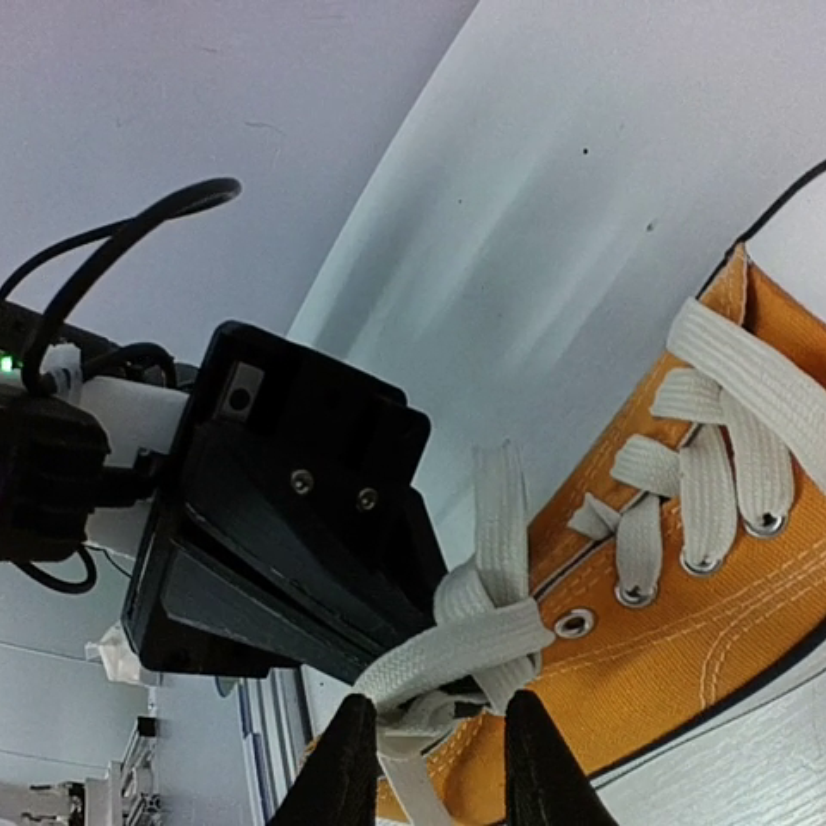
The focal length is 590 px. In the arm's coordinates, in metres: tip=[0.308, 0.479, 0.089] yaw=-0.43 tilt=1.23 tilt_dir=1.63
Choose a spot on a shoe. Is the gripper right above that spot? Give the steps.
Shoe: pixel (785, 482)
Spot straight below the gripper: (455, 710)
Offset right in the image: about 0.050 m
Offset up in the image: about 0.035 m
Image right, in the arm's axes = (cos(yaw), sin(yaw)) = (cos(-0.43), sin(-0.43)) = (0.909, -0.417)
Image up, in the arm's axes = (-sin(yaw), cos(yaw)) = (0.417, 0.909)
Move = offset right * image right + offset up * image up = 0.050 * (0.909, -0.417) + 0.035 * (0.417, 0.909) = (0.060, 0.011) m
New position = tip + move = (0.308, 0.479) + (0.060, 0.011) = (0.368, 0.490) m
Length of the move = sqrt(0.060^2 + 0.011^2) = 0.061 m
Lined up (within 0.02 m)? 0.061 >= 0.02, so no
